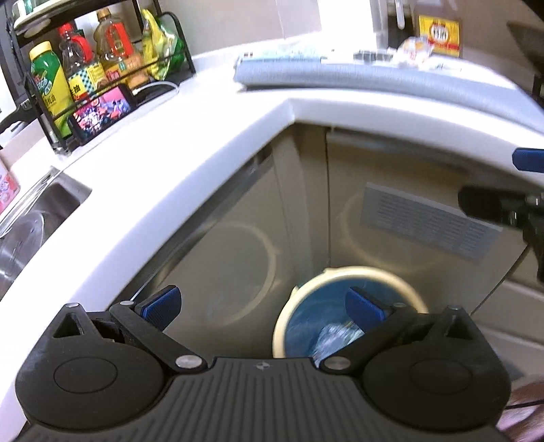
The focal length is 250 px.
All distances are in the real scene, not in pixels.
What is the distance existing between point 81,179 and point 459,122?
474 millimetres

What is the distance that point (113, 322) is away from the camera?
0.080m

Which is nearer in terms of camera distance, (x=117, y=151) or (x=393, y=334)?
(x=393, y=334)

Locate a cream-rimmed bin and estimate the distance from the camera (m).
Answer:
(354, 275), 0.481 m

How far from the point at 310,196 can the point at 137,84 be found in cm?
48.7

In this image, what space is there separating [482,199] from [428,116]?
0.183 metres

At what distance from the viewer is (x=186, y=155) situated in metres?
0.234

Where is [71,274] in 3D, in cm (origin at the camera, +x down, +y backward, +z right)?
(3.6, -14.9, -14.7)

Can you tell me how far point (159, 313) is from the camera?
10.9 cm

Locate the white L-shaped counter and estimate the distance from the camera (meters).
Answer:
(190,163), 0.220 meters

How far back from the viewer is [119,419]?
35 millimetres

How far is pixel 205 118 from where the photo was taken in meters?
0.304

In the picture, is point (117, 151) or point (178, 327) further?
point (117, 151)

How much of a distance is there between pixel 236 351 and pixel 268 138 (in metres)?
0.340

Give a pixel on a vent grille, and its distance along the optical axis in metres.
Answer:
(428,221), 0.331 metres

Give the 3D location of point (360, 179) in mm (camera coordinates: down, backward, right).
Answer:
(-72, -362, 143)

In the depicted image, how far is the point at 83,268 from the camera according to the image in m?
0.151

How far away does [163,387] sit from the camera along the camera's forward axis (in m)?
0.049

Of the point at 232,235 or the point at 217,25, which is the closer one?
the point at 232,235

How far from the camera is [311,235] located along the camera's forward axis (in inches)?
20.74

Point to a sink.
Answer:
(31, 224)
